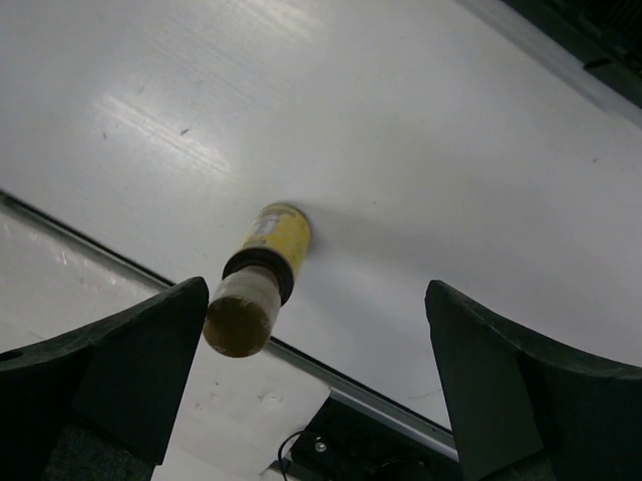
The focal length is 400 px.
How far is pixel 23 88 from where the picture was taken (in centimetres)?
27.1

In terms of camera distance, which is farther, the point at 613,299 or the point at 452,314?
the point at 613,299

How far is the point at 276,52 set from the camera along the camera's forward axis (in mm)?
265

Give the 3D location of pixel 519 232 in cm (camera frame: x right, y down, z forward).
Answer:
(14.6, -0.4, 30.3)

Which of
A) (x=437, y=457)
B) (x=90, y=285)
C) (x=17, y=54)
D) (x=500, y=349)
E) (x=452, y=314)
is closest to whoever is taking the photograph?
(x=500, y=349)

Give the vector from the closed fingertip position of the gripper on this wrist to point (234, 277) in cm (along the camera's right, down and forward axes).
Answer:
(-3.6, -0.2, 2.4)

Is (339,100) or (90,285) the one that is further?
(90,285)

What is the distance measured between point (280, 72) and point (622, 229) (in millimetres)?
283

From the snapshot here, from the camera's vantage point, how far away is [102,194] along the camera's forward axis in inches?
11.54

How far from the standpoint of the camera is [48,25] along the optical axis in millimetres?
259

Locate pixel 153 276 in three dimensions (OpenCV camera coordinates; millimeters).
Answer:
(-139, 30, 313)

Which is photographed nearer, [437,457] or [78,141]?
[78,141]

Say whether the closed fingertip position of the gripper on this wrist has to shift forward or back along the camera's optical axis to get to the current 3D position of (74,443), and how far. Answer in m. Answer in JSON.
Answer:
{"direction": "back", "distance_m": 0.075}

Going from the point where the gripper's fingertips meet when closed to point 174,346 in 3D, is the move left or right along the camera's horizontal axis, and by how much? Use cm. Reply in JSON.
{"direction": "left", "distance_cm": 4.2}

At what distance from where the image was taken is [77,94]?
0.893 feet

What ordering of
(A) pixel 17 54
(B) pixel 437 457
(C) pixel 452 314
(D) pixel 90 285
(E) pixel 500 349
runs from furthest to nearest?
1. (B) pixel 437 457
2. (D) pixel 90 285
3. (A) pixel 17 54
4. (C) pixel 452 314
5. (E) pixel 500 349

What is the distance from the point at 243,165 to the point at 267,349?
0.496 ft

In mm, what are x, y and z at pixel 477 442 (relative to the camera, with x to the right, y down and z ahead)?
(36, 49, 95)

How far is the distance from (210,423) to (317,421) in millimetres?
95

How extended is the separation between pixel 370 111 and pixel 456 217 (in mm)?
102

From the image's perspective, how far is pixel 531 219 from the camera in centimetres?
30.0

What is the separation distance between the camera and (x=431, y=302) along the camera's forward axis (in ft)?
0.456

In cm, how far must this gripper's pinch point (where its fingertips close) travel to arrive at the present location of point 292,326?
18.5

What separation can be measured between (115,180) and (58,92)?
0.069 m

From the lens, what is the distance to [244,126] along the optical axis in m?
0.279

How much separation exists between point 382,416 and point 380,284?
0.402 feet

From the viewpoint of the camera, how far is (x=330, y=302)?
31.9 cm
